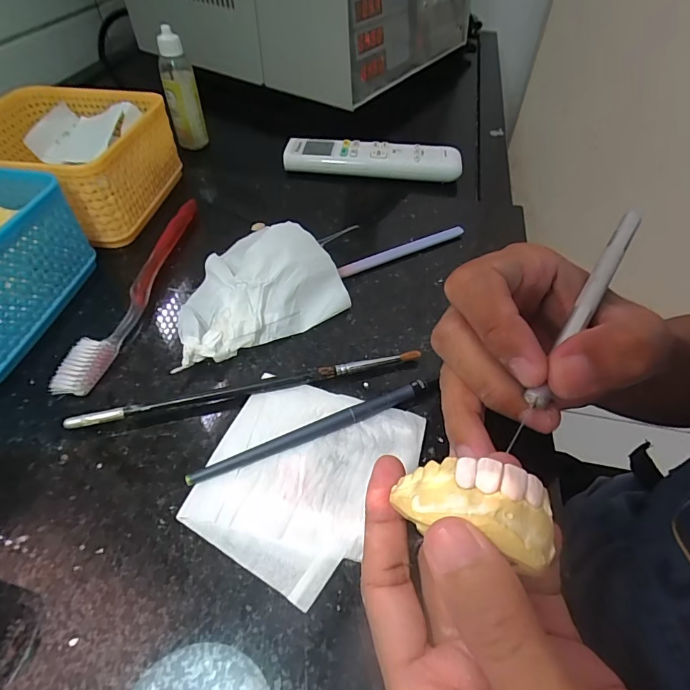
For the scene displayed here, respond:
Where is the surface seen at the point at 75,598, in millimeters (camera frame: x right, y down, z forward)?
(-109, 102, 171)

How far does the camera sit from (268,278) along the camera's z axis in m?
0.250

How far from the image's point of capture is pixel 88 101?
0.355 meters

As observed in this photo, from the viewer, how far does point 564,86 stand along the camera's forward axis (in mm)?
969

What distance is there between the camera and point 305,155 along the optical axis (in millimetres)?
420

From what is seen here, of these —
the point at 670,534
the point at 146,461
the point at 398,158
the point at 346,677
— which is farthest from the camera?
the point at 398,158

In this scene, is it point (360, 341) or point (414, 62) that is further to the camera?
point (414, 62)

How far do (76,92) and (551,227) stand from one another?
118.8 centimetres

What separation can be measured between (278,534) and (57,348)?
17.9 centimetres

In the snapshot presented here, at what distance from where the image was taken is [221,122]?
0.565m

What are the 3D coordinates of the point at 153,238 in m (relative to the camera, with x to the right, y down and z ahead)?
(-0.155, -0.086, 0.340)

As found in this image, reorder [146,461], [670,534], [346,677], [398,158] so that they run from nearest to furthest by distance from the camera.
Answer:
1. [346,677]
2. [146,461]
3. [670,534]
4. [398,158]

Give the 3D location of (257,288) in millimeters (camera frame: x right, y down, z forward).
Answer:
(-51, -33, 246)

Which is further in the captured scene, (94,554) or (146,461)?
(146,461)

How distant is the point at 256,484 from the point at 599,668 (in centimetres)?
14.5

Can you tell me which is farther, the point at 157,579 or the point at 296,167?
the point at 296,167

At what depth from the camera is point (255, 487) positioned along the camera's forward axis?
19.7cm

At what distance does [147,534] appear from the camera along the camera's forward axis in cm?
18.6

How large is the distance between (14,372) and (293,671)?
0.714 feet

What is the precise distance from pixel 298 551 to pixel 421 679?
0.069 m

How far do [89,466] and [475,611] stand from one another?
0.614 ft

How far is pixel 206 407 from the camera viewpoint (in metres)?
0.230

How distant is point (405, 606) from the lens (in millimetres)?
140
